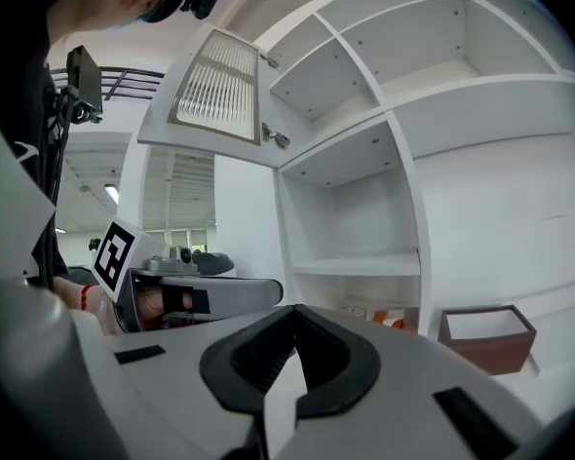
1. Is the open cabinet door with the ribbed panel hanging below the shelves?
No, it's up high.
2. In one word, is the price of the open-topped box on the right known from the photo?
Unknown
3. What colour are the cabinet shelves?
White or pale grey
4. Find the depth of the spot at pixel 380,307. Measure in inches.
15.1 in
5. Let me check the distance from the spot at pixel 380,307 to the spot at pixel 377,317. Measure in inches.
1.9 in
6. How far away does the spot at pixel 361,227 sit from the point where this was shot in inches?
17.3 in
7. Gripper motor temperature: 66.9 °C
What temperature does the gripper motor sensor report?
The gripper motor temperature is 66.9 °C.
